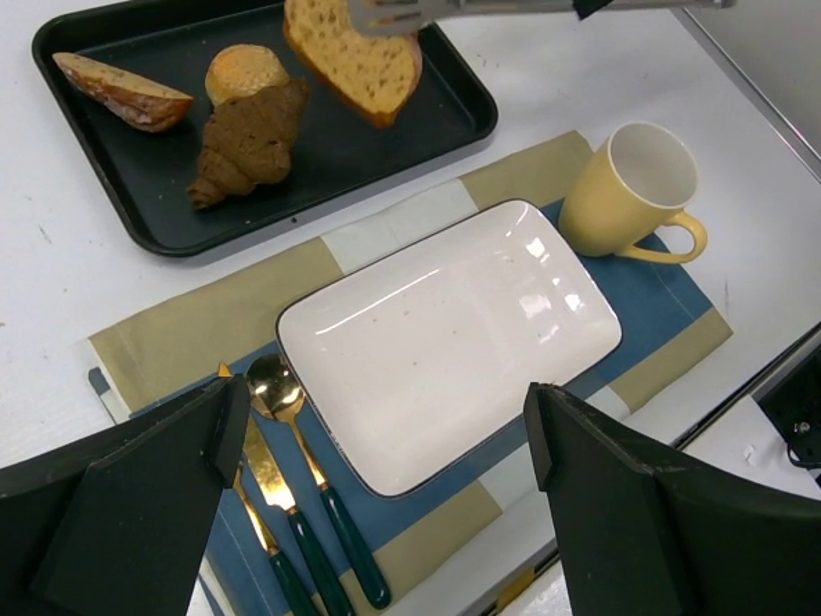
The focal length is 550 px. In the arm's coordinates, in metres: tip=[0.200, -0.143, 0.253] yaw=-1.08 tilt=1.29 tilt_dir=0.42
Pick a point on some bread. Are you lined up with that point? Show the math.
Bread: at (357, 58)
Going straight down, the gripper lands at: (313, 493)
Gap right in the picture ~ 0.003 m
Gap up in the picture ~ 0.308 m
Picture right, in the arm's axes = (cos(yaw), sin(yaw)) = (cos(-1.08), sin(-1.08)) = (0.471, -0.882)
Picture up, in the arm's axes = (-sin(yaw), cos(yaw)) = (0.882, 0.471)
Move = gap right * picture right + gap up * picture up = 0.003 * (0.471, -0.882) + 0.308 * (0.882, 0.471) = (0.273, 0.142) m
Target = tip + move = (0.200, -0.143) + (0.273, 0.142) = (0.473, -0.001) m
Length of the move = sqrt(0.273**2 + 0.142**2) = 0.308 m
Lined up (within 0.02 m)? 0.308 >= 0.02, so no
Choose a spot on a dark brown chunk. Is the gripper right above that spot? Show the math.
Dark brown chunk: at (247, 141)
Going straight down, the gripper lands at: (313, 493)
Gap right in the picture ~ -0.071 m
Gap up in the picture ~ 0.243 m
Picture right, in the arm's axes = (cos(yaw), sin(yaw)) = (cos(-1.08), sin(-1.08)) = (0.471, -0.882)
Picture up, in the arm's axes = (-sin(yaw), cos(yaw)) = (0.882, 0.471)
Move = gap right * picture right + gap up * picture up = -0.071 * (0.471, -0.882) + 0.243 * (0.882, 0.471) = (0.181, 0.177) m
Target = tip + move = (0.200, -0.143) + (0.181, 0.177) = (0.381, 0.034) m
Length of the move = sqrt(0.181**2 + 0.177**2) = 0.253 m
Lined up (within 0.02 m)? 0.253 >= 0.02, so no
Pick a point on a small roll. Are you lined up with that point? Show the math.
Small roll: at (247, 72)
Going straight down, the gripper lands at: (313, 493)
Gap right in the picture ~ -0.080 m
Gap up in the picture ~ 0.317 m
Picture right, in the arm's axes = (cos(yaw), sin(yaw)) = (cos(-1.08), sin(-1.08)) = (0.471, -0.882)
Picture up, in the arm's axes = (-sin(yaw), cos(yaw)) = (0.882, 0.471)
Move = gap right * picture right + gap up * picture up = -0.080 * (0.471, -0.882) + 0.317 * (0.882, 0.471) = (0.242, 0.220) m
Target = tip + move = (0.200, -0.143) + (0.242, 0.220) = (0.442, 0.077) m
Length of the move = sqrt(0.242**2 + 0.220**2) = 0.327 m
Lined up (within 0.02 m)? 0.327 >= 0.02, so no
